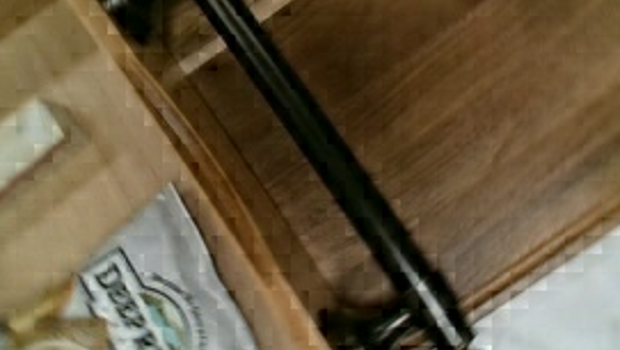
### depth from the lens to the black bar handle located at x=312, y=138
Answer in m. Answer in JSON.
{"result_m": 0.357}

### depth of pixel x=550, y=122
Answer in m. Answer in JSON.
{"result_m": 0.404}

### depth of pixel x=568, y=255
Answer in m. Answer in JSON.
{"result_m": 0.401}

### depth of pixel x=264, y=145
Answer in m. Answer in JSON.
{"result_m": 0.433}

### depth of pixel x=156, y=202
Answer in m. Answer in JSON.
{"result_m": 0.409}

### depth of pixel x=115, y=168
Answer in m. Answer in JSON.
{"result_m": 0.434}

